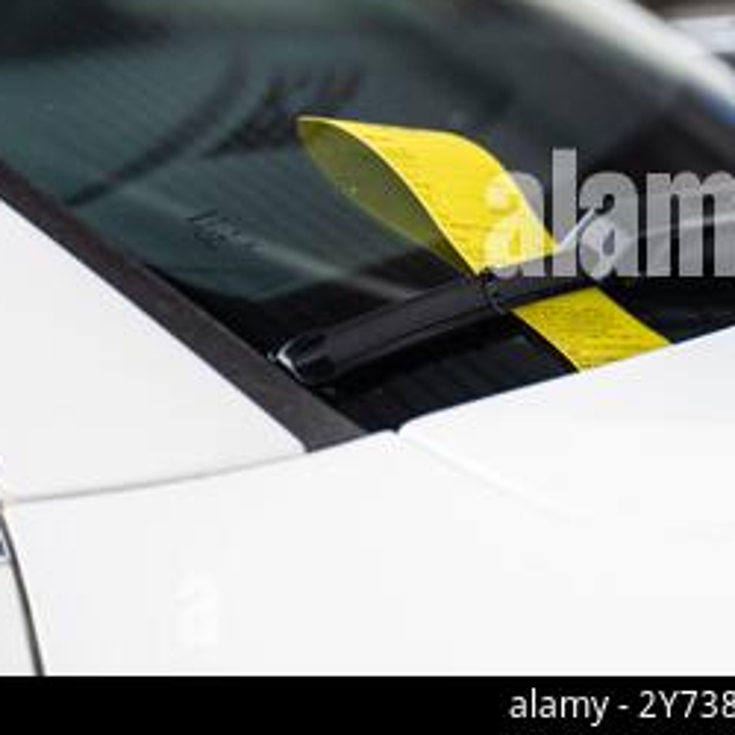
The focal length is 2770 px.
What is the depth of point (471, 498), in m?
1.151
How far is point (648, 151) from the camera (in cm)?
152.4
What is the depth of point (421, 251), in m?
1.289
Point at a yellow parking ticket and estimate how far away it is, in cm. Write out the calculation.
Position in the image: (468, 224)
Endpoints: (301, 119), (648, 351)
Apparent span = √((648 - 301)² + (351 - 119)²) = 417 px
Real span ≈ 19.6 cm
Depth = focal length × real span / apparent span = 2770 × 19.6 / 417 = 130.2 cm
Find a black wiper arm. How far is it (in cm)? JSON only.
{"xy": [563, 271], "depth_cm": 129.5}
